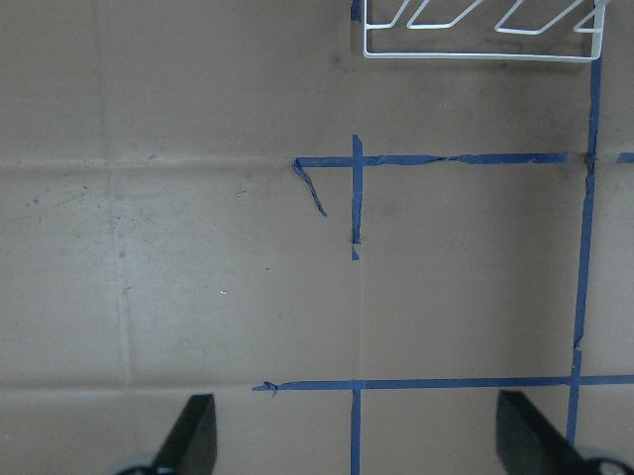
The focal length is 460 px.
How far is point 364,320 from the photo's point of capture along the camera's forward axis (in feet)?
1.615

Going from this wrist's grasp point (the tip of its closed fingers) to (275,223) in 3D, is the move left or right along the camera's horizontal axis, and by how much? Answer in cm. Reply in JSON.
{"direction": "left", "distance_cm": 5.9}

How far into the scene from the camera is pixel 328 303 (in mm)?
489

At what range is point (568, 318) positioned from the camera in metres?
0.494

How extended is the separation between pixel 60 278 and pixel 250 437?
0.876ft

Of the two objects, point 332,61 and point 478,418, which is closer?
point 332,61

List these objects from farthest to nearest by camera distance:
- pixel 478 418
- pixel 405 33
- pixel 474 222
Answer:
pixel 478 418, pixel 474 222, pixel 405 33

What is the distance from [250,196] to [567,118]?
13.07 inches

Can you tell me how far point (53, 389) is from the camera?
0.500 m

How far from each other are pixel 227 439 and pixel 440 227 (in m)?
0.331

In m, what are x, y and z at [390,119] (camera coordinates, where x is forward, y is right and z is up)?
(0.462, 0.069, 0.117)

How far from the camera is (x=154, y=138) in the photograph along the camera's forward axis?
0.461 m

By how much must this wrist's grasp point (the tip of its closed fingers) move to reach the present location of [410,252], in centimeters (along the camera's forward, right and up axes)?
(32.2, 8.2, 4.1)

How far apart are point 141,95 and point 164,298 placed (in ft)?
0.685

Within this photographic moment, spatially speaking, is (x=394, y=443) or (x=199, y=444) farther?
(x=394, y=443)

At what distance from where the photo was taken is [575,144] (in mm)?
467

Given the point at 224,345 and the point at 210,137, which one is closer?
the point at 210,137

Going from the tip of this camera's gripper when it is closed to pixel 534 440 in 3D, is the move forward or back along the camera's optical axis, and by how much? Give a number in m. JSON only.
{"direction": "back", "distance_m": 0.040}

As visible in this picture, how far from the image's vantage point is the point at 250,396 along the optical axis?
50.4 centimetres

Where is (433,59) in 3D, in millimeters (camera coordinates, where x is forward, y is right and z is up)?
(454, 110, 173)

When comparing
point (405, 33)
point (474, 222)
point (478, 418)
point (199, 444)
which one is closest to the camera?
point (199, 444)

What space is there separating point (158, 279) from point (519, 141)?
400mm

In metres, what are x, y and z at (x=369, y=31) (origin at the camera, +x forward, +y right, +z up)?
(0.448, 0.047, 0.199)

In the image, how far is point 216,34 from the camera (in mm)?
448

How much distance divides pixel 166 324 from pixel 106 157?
0.183m

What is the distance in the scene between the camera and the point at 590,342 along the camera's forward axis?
49.8 cm

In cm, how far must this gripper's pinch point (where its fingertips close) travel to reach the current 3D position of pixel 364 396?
36.7
